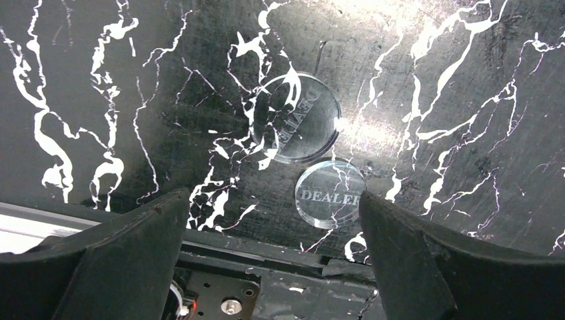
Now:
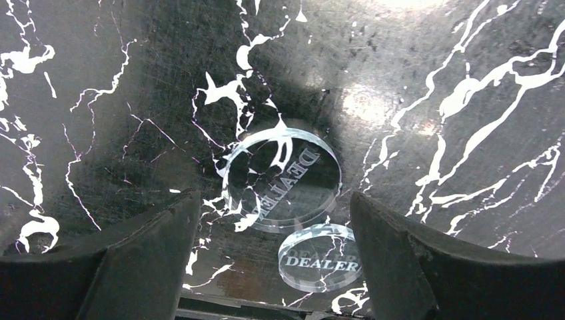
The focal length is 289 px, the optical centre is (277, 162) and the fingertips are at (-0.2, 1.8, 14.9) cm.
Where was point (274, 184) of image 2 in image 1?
[288, 119]
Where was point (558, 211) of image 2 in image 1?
[531, 145]
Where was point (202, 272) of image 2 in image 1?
[232, 213]
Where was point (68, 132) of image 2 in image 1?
[140, 83]
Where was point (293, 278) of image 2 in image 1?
[309, 217]
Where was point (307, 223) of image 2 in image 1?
[316, 156]
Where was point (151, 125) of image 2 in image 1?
[198, 74]
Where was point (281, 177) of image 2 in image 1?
[293, 112]
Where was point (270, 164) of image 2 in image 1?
[284, 102]
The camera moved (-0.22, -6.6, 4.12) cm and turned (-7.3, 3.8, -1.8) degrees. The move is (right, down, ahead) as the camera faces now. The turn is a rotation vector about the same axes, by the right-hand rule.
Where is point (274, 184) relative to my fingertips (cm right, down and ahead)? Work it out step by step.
Match in image 1: (288, 119)
Lens distortion: small
Corrected for the turn = (288, 119) rotated by (7.3, -3.8, 1.8) degrees = (271, 81)
Shift in y = 81 − 184 = -103 px
Pixels from centre = 81 − 162 = -81 px
Depth = (focal length × move down − pixels from centre × move ahead) ÷ shift = (289 × (-6.6) − (-81) × 4.12) ÷ (-103) = (-1907.4 − (-333.72)) ÷ (-103) = -1573.68 ÷ (-103) = 15.3 cm
Right of the camera = (x − centre x) × depth ÷ focal length = (274 − 277) × 15.3 ÷ 289 = -0.2 cm
Down from the camera = (y − centre y) × depth ÷ focal length = (184 − 162) × 15.3 ÷ 289 = 1.2 cm
From the fingertips = (right, down, depth) − fingertips = (-0.2, 1.2, 15.3) − (-0.2, 1.8, 14.9) = (0.0, -0.6, 0.4) cm
Would closing now pinch that exact spot? maybe
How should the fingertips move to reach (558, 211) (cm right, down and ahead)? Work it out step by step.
Match in image 1: (531, 145)
Lens distortion: small
Corrected for the turn = (531, 145) rotated by (7.3, -3.8, 1.8) degrees = (503, 117)
Shift in y = 117 − 211 = -94 px
Pixels from centre = 117 − 162 = -45 px
Depth = (focal length × move down − pixels from centre × move ahead) ÷ shift = (289 × (-6.6) − (-45) × 4.12) ÷ (-94) = (-1907.4 − (-185.4)) ÷ (-94) = -1722 ÷ (-94) = 18.3 cm
Right of the camera ≈ 18.1 cm
Down from the camera ≈ 3.1 cm
From the fingertips = (right, down, depth) − fingertips = (18.1, 3.1, 18.3) − (-0.2, 1.8, 14.9) = (18.3, 1.3, 3.4) cm
Would closing now pinch that exact spot? no
